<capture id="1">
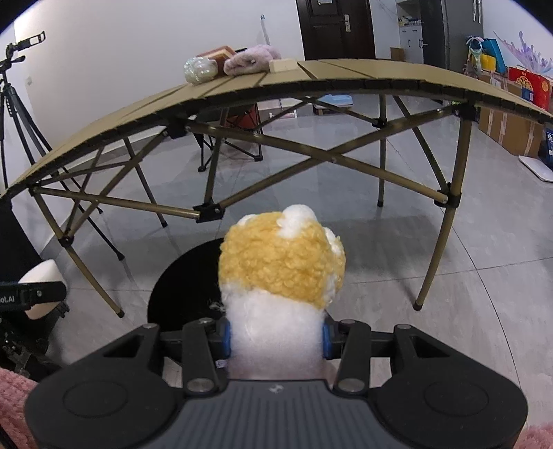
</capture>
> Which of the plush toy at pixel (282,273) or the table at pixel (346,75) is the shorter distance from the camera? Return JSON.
{"result": "plush toy"}
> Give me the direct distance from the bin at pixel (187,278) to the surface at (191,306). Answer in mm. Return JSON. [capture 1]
{"result_mm": 53}
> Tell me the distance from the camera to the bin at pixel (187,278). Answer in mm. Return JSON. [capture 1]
{"result_mm": 405}
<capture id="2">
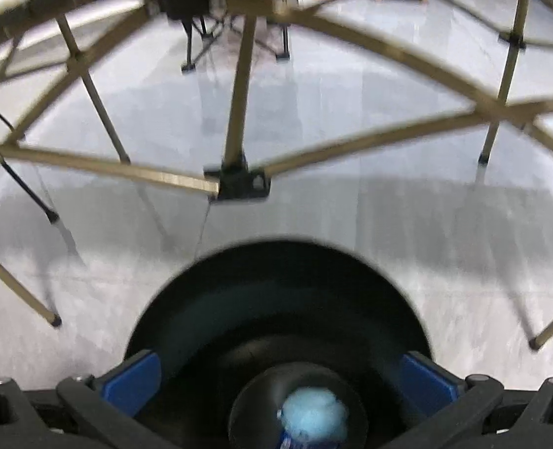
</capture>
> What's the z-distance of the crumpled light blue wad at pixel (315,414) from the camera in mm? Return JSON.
{"result_mm": 402}
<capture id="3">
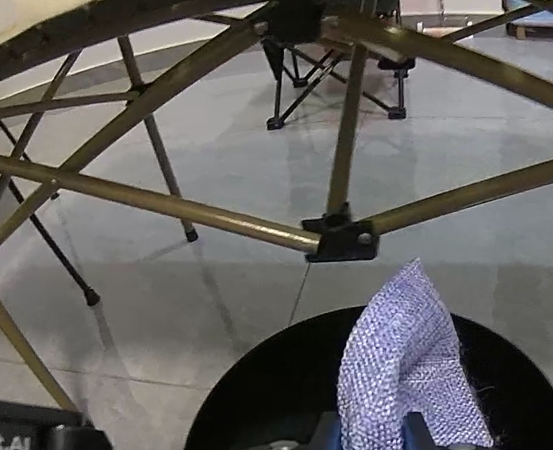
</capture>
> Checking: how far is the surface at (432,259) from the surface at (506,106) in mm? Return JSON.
{"result_mm": 645}
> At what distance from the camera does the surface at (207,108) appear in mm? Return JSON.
{"result_mm": 1554}
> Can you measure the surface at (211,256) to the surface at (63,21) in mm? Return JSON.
{"result_mm": 698}
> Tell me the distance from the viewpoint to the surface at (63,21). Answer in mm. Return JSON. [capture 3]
{"result_mm": 214}
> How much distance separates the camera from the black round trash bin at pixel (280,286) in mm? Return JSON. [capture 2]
{"result_mm": 325}
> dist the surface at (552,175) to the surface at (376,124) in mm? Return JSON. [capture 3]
{"result_mm": 952}
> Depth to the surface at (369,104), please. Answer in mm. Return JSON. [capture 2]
{"result_mm": 872}
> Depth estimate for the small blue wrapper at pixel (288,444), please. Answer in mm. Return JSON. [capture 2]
{"result_mm": 393}
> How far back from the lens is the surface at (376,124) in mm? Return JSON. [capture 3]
{"result_mm": 1184}
